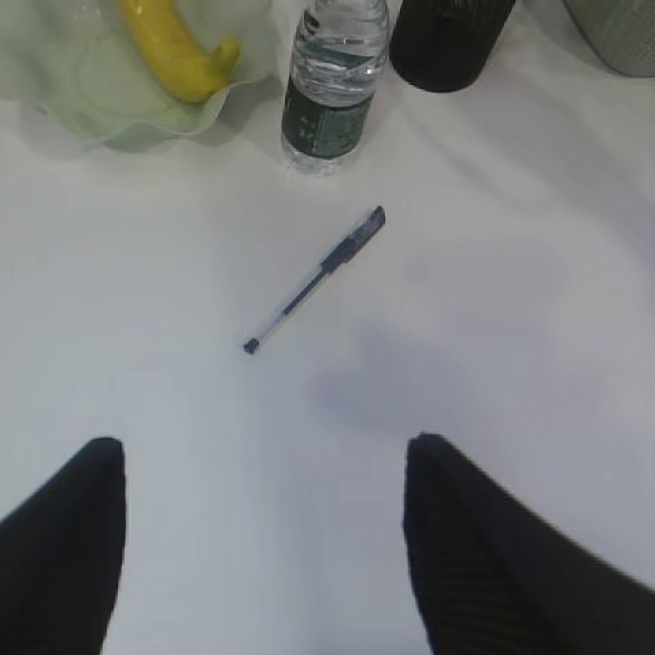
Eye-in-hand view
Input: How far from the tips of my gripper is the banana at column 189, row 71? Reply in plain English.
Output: Something like 42.1 cm.
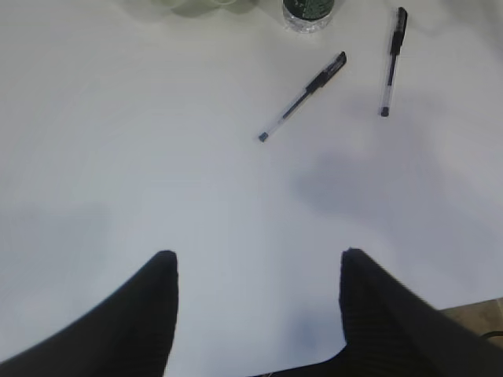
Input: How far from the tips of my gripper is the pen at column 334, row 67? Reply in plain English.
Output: Something like 38.6 cm.
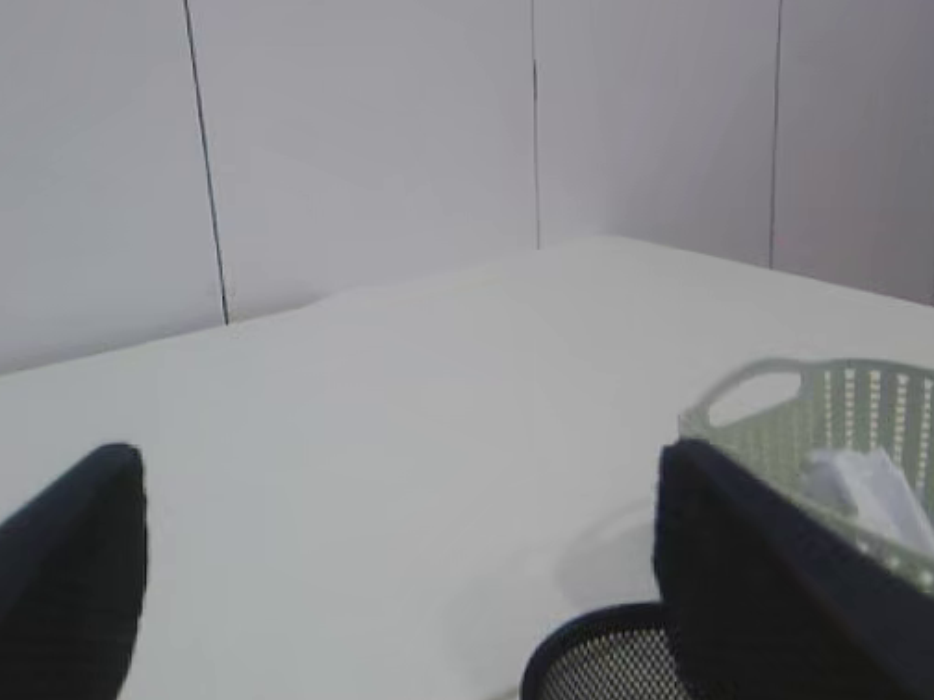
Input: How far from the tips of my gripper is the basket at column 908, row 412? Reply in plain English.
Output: Something like 43.3 cm.
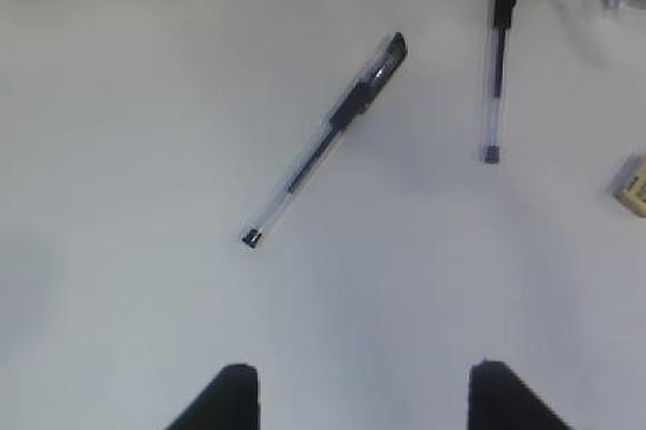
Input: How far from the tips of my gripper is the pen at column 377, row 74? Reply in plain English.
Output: Something like 29.6 cm.
